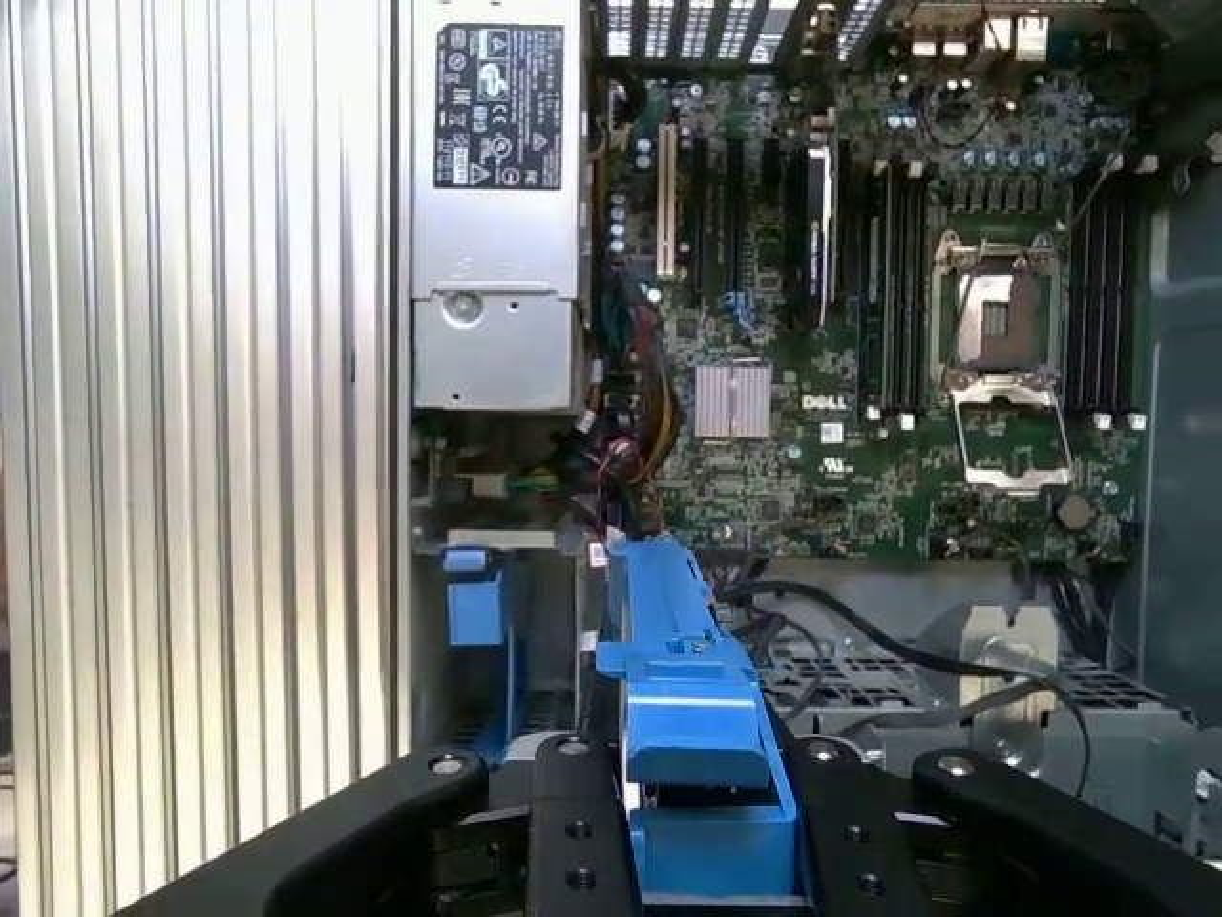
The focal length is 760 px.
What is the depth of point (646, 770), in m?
0.098
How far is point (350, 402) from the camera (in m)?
0.475
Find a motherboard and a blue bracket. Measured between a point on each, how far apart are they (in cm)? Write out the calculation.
Motherboard: pixel (1016, 256), depth ≈ 45.0 cm
Blue bracket: pixel (697, 726), depth ≈ 10.1 cm
Offset in the image plane ≈ 28.3 cm
Depth offset = 45.0 - 10.1 = 34.9 cm
Total distance = √(offset in the image plane² + depth offset²) = √(28.3² + 34.9²) = 44.9 cm
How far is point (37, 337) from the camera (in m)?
0.491
